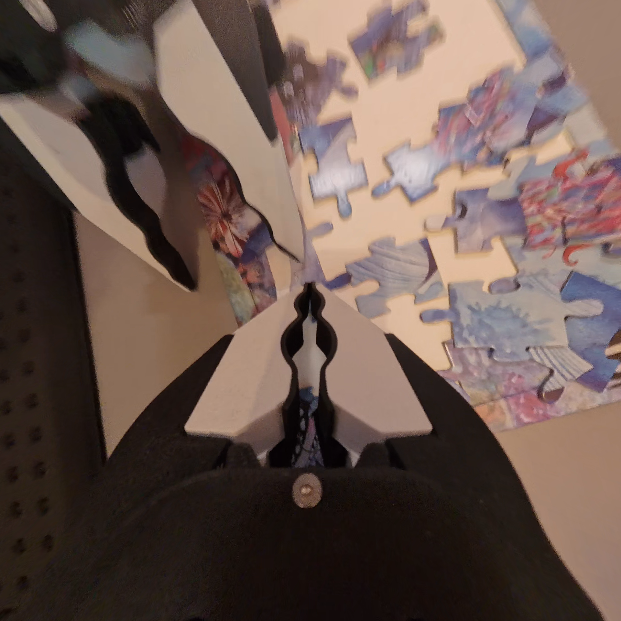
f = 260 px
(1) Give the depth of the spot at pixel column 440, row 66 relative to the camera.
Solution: The depth is 151 mm.
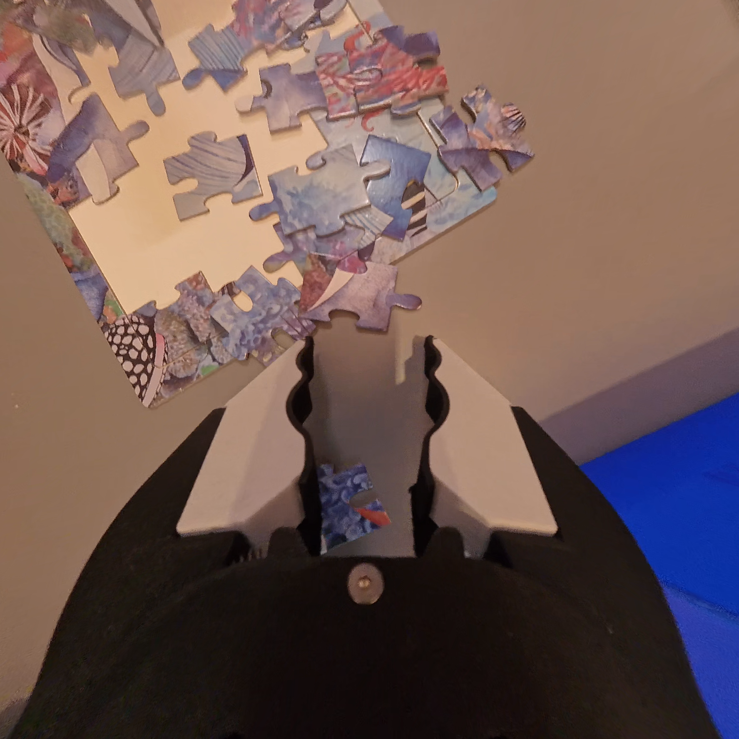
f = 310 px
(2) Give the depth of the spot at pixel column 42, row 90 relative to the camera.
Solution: The depth is 173 mm.
